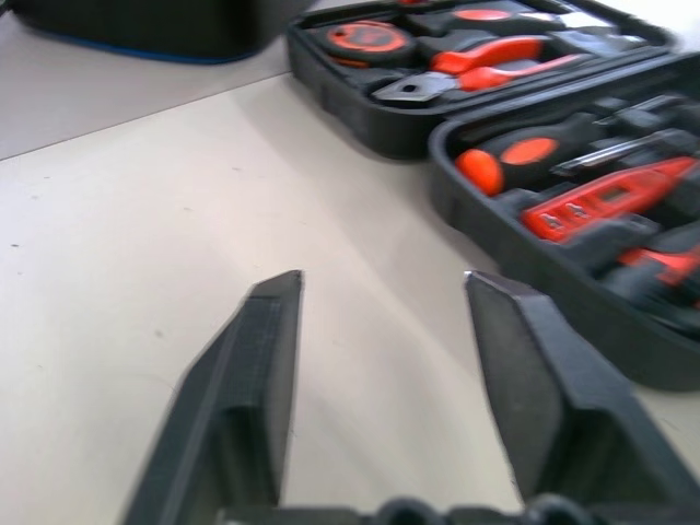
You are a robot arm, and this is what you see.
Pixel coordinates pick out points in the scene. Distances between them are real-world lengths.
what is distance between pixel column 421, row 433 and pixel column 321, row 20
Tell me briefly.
It's about 25.1 cm.
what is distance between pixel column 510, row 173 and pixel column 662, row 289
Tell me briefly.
It's about 7.1 cm.
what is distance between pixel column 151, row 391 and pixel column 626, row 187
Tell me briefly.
It's about 20.1 cm.
